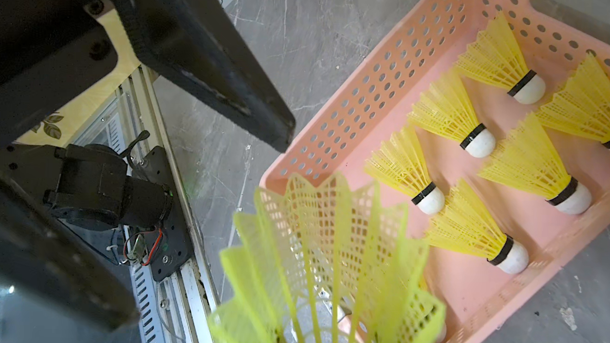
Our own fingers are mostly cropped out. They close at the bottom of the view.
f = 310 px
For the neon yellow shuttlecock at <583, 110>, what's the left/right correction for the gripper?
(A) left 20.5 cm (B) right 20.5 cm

B

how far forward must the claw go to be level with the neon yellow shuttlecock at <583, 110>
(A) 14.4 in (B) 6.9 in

B

